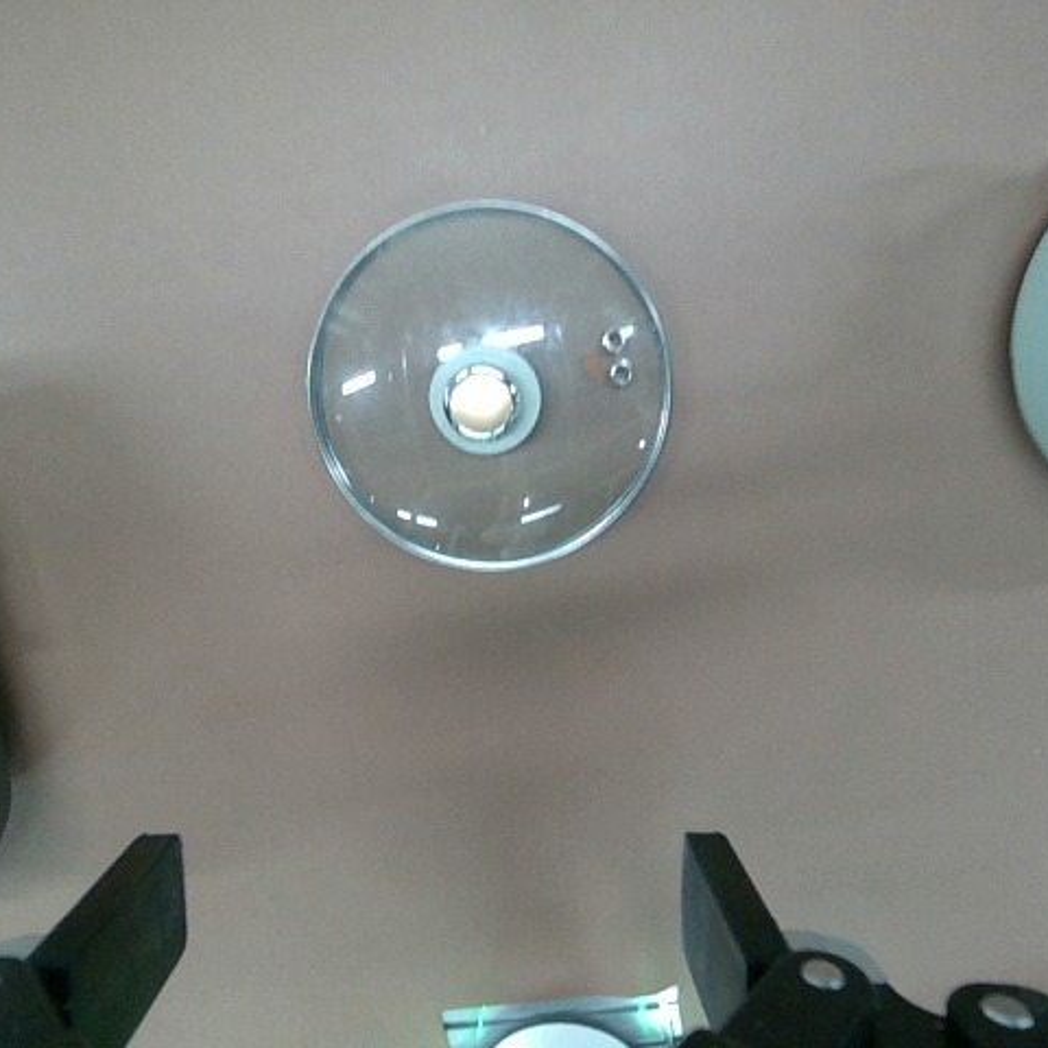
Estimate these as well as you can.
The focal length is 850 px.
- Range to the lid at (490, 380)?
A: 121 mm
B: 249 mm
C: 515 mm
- C
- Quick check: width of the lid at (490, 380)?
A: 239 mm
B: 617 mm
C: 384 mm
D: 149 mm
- A
